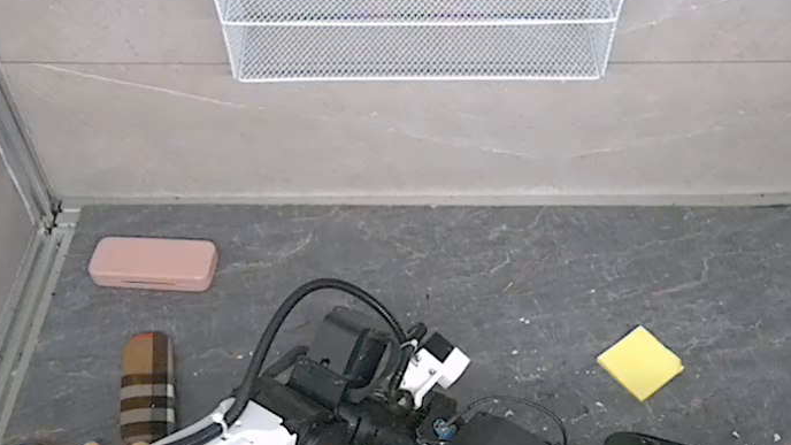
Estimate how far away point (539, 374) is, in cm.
105.0
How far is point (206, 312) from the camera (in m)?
1.113
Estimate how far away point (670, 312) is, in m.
1.114
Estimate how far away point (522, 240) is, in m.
1.191
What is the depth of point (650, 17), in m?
1.047
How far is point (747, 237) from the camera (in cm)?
120.3
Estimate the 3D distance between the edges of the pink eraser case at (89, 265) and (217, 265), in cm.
17.8
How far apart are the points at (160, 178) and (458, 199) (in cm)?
44.3
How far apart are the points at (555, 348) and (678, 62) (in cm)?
40.5
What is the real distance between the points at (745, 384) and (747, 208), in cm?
31.2
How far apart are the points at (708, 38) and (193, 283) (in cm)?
74.2
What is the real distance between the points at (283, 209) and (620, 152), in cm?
49.6
